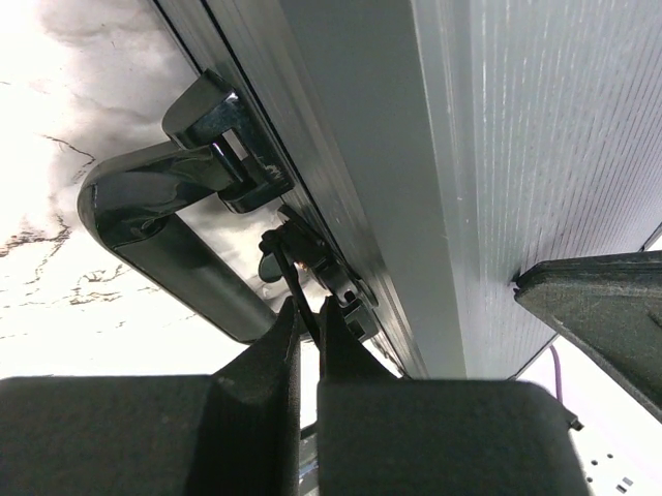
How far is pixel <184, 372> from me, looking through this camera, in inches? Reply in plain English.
Along the camera's viewing axis, pixel <184, 372> is 8.5 inches out.
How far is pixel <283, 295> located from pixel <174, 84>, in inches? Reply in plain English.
The actual distance between pixel <283, 295> and pixel <174, 84> is close to 5.0 inches.
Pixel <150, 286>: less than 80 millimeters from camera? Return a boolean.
False
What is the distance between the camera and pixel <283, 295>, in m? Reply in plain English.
From the lens, pixel <283, 295> is about 0.229 meters away.
